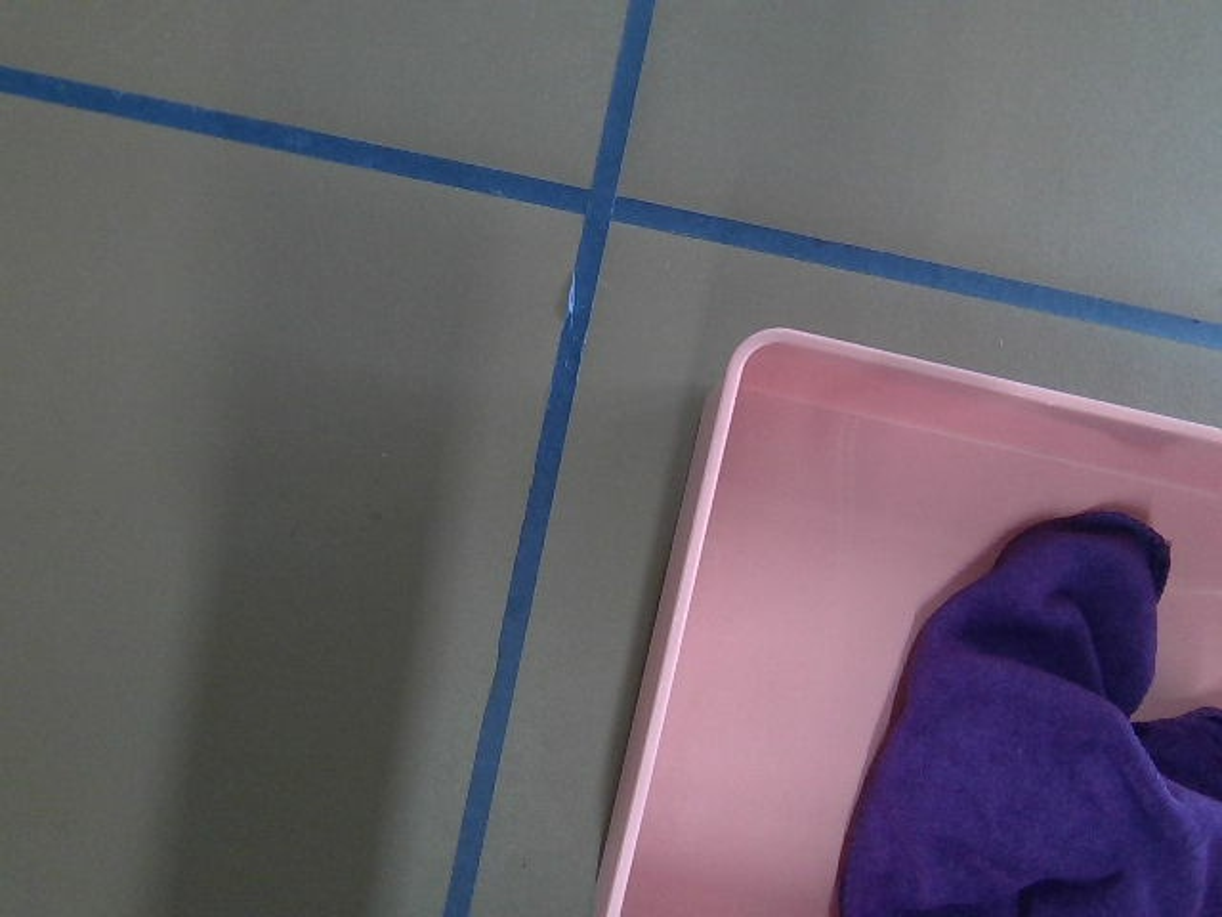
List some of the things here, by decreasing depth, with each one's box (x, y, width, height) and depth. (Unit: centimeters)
- pink plastic bin: [598, 331, 624, 586], 35.2 cm
- purple cloth: [840, 512, 382, 405], 32.0 cm

